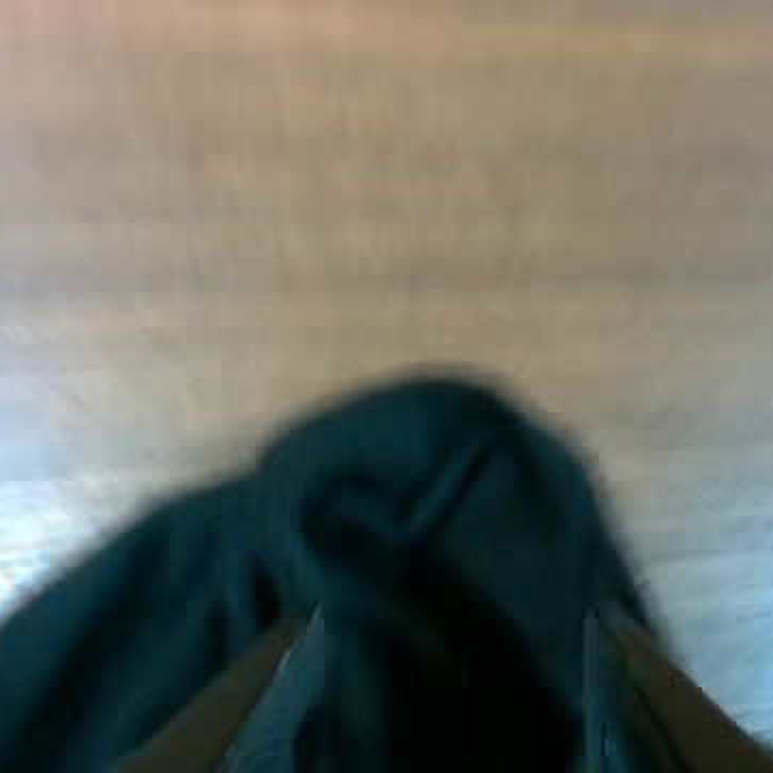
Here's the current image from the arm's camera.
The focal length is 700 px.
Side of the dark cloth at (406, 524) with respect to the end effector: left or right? I'd say left.
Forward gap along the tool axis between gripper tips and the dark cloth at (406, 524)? About 50 mm along the axis.
